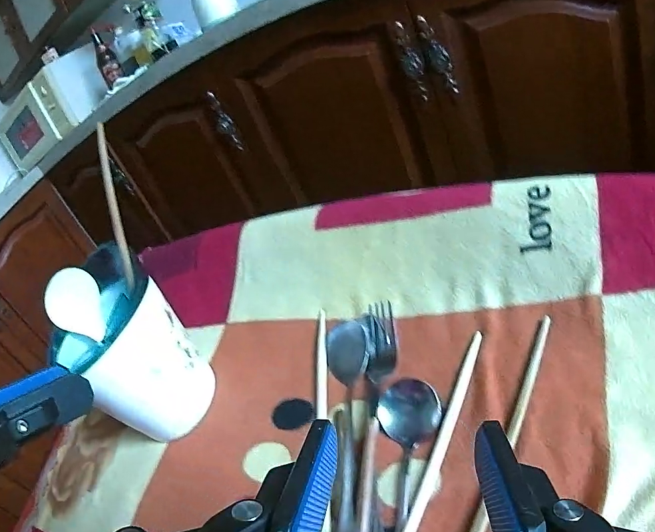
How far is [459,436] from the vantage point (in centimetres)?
22.2

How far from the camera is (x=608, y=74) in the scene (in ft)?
1.605

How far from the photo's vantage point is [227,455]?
11.33 inches

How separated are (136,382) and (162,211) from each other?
0.875 metres

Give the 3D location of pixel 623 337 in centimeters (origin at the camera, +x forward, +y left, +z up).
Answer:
(21.4, -19.1, -4.1)

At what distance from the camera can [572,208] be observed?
0.267 meters

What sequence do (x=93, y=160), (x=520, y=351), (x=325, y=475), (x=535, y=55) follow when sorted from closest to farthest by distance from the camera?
(x=325, y=475), (x=520, y=351), (x=535, y=55), (x=93, y=160)

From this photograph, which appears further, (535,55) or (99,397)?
(535,55)

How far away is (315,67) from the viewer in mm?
676

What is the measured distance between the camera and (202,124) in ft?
2.729

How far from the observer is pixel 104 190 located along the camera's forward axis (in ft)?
3.504

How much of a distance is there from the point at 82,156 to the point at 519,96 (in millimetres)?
1089

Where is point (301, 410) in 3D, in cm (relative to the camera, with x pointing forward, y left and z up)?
(29.0, 2.1, -10.5)

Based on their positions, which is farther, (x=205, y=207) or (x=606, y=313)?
(x=205, y=207)

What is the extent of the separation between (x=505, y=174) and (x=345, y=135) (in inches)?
11.94

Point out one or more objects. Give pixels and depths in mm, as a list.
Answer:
- fork (383, 336): 299 mm

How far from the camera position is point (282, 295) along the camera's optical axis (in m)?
0.384

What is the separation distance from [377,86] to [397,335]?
0.516 meters
